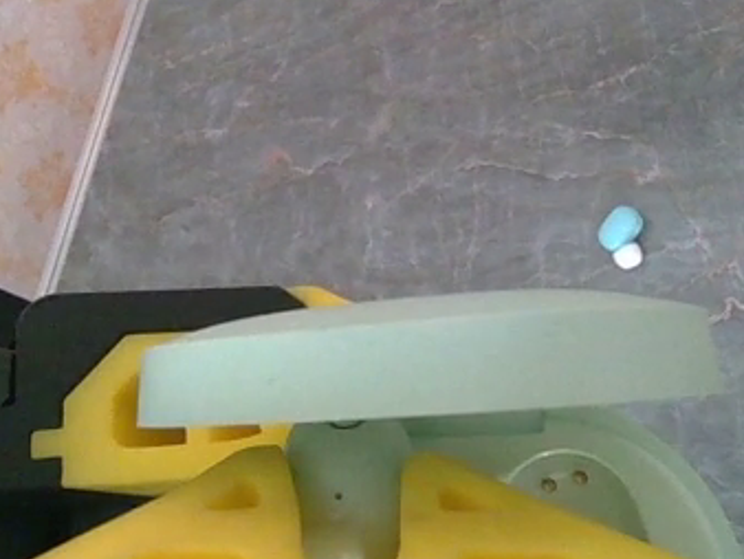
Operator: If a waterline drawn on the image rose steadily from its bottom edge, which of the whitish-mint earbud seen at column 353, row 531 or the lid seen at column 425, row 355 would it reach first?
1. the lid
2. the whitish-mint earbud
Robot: 2
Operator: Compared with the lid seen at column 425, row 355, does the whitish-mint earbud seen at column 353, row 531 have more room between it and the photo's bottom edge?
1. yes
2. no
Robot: 2
